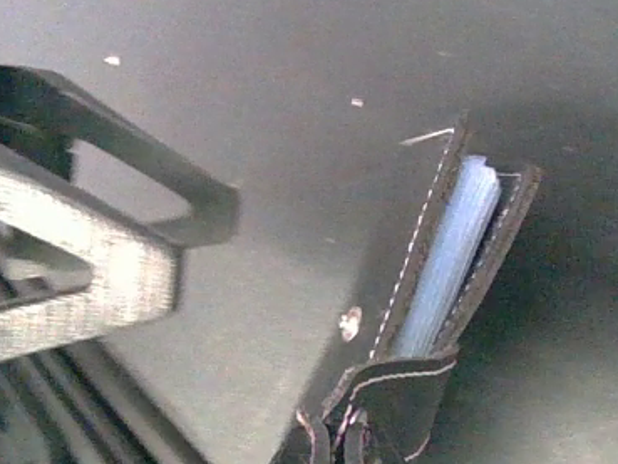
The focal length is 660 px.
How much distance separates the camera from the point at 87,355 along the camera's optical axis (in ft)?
0.982

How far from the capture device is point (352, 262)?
22.0 cm

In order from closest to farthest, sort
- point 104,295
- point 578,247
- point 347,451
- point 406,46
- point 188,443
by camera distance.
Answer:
point 347,451 < point 104,295 < point 578,247 < point 406,46 < point 188,443

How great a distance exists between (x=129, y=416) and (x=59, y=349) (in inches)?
2.45

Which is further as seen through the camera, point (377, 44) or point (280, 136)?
point (280, 136)

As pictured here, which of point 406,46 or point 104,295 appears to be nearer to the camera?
point 104,295

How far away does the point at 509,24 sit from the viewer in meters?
0.201

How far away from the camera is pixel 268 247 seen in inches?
9.62

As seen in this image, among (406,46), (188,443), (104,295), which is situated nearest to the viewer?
(104,295)

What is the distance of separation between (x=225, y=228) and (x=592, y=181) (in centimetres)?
10.5

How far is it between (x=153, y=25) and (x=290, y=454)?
0.275m

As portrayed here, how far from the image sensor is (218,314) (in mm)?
253

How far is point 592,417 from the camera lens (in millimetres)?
166

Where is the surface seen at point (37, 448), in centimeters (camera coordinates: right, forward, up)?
(-11.9, 28.8, -9.5)

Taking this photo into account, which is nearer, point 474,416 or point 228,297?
point 474,416

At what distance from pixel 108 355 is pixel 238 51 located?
144 mm

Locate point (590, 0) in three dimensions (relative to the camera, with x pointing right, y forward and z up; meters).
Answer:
(0.081, 0.187, 0.067)

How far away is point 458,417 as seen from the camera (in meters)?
0.188

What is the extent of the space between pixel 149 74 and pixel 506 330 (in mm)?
208

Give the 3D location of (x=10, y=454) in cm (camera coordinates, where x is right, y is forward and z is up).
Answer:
(-13.6, 29.9, -10.2)

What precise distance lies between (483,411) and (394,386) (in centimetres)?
9.1

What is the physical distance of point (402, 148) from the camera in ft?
0.686

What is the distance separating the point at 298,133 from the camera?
0.245 metres
